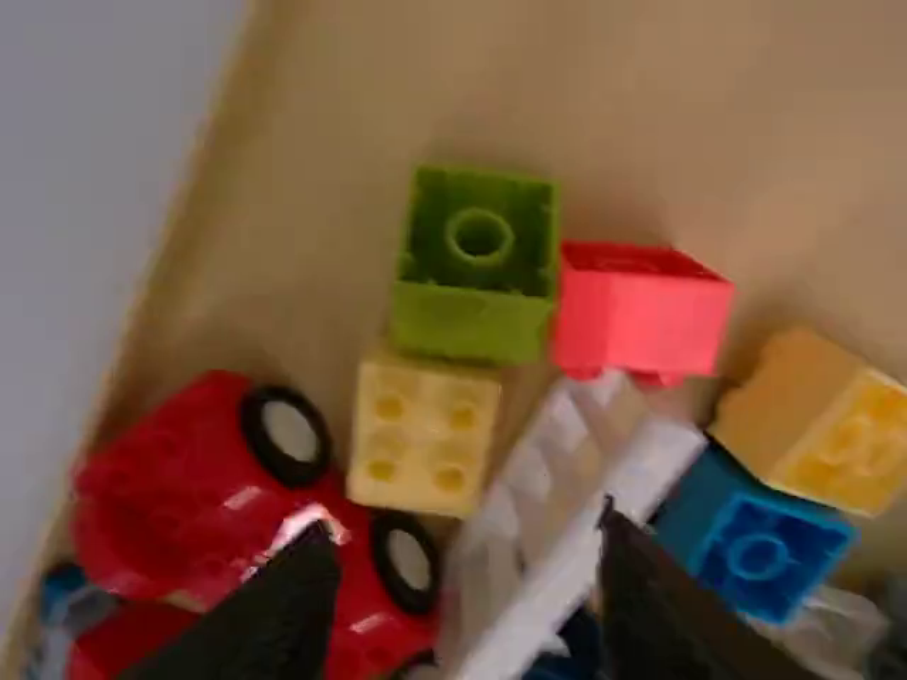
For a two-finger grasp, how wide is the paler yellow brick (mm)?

34 millimeters

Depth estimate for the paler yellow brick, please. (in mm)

130 millimeters

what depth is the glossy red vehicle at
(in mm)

134 millimeters

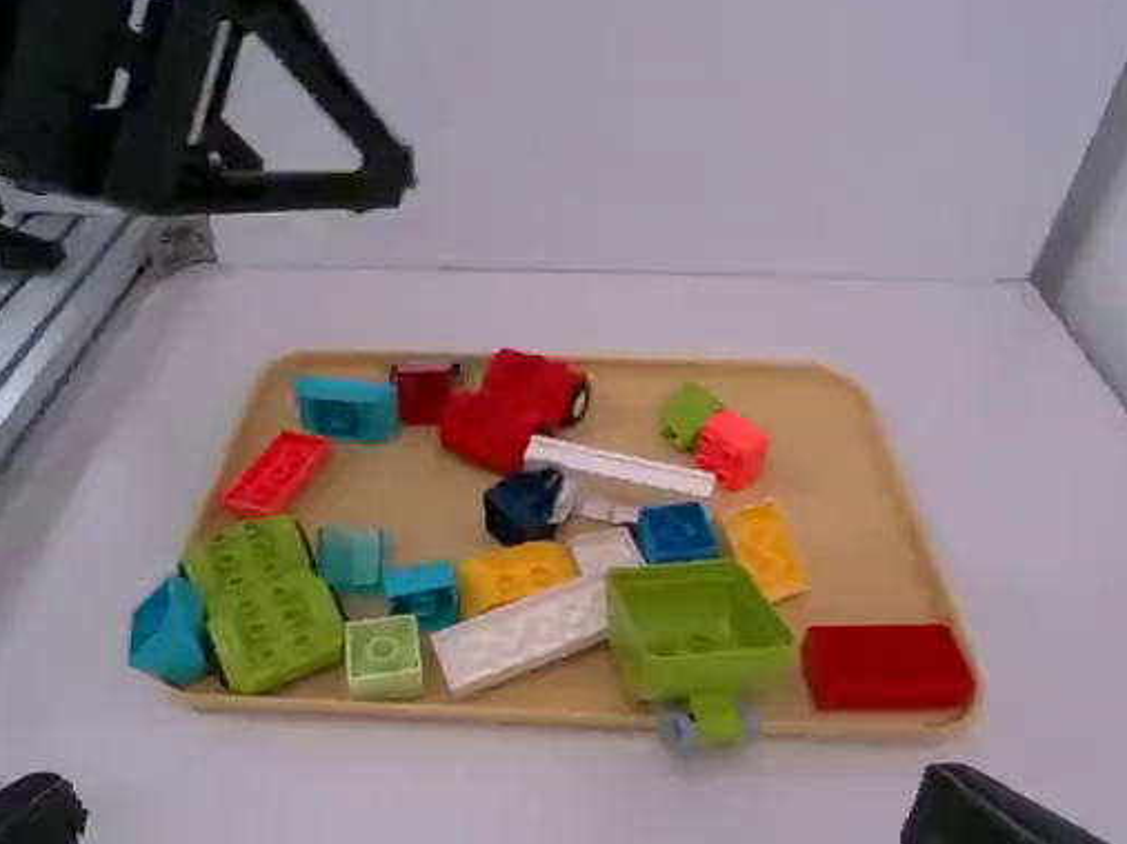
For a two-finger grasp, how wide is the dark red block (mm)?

38 millimeters

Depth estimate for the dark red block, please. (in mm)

378 millimeters

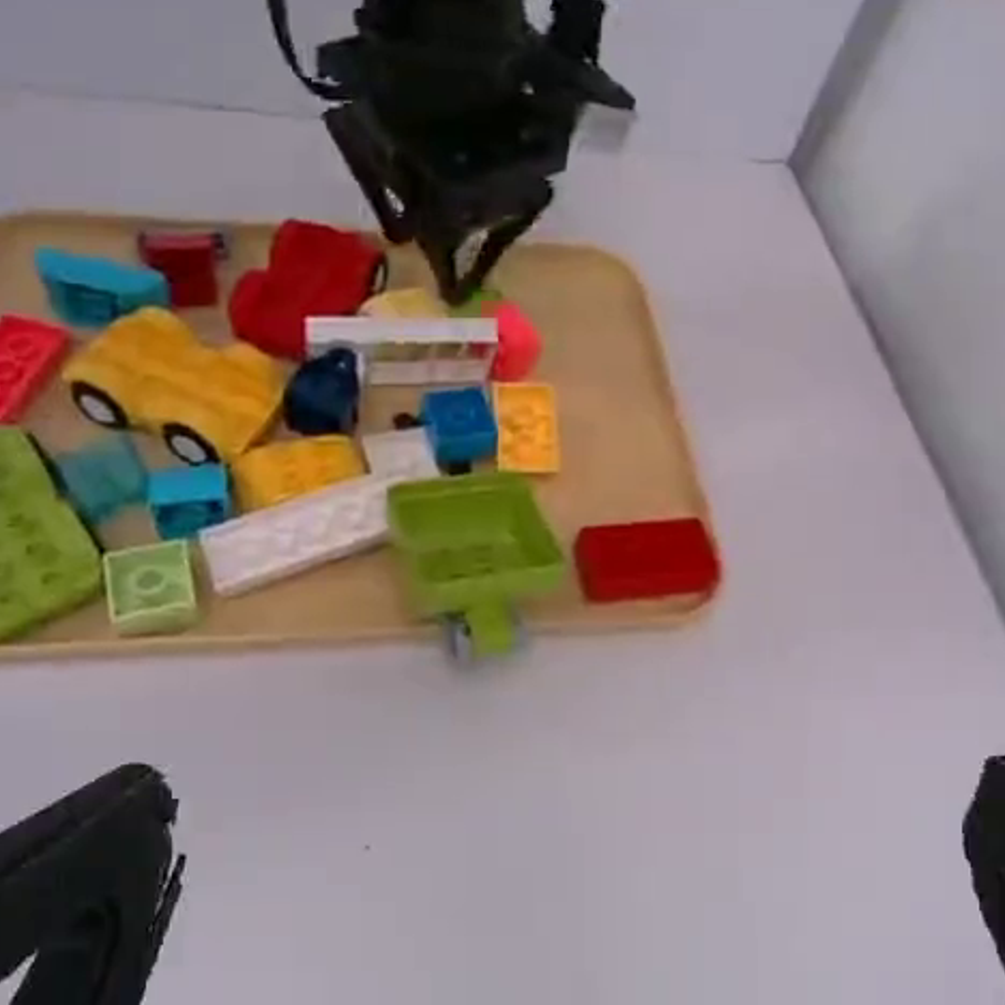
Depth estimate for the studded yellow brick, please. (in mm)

395 millimeters

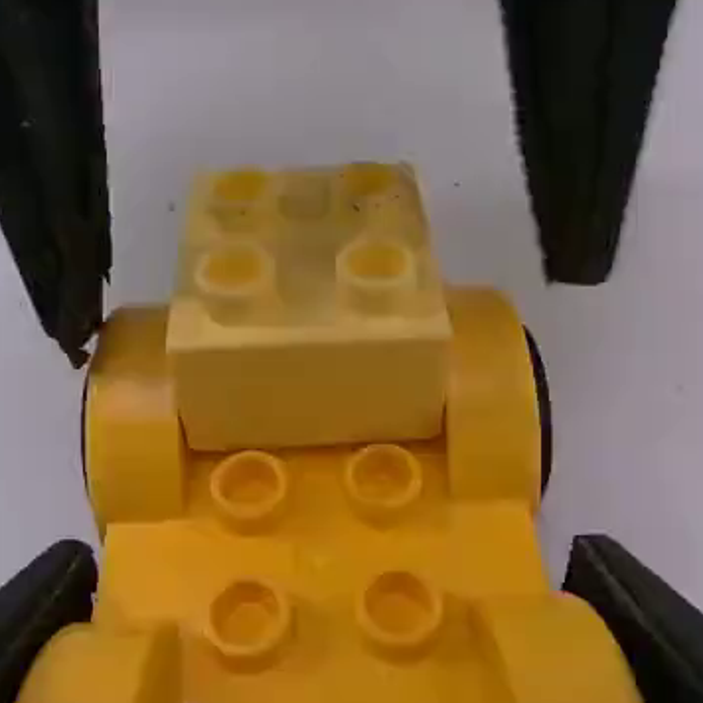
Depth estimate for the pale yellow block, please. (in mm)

90 millimeters

